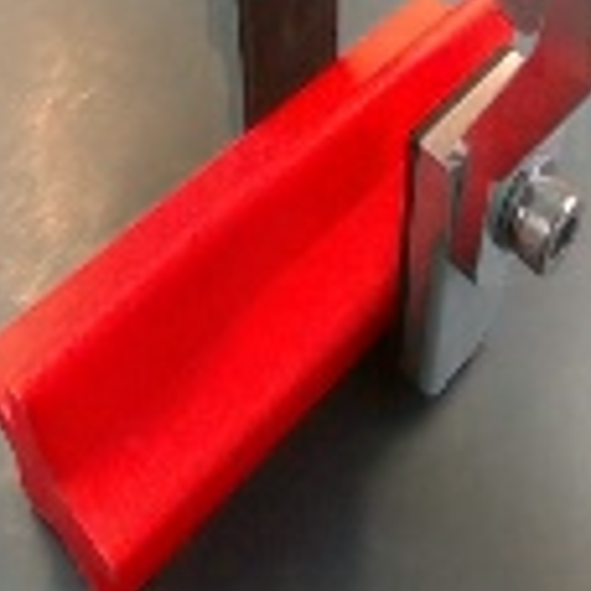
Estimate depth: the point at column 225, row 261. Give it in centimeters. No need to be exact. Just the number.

12

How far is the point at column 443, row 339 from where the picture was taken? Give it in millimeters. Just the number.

129

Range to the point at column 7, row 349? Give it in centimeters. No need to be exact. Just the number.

11

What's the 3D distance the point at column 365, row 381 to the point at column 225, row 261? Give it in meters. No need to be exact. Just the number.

0.04

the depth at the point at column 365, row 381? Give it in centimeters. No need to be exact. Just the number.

14

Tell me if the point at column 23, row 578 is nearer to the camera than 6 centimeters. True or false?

False.

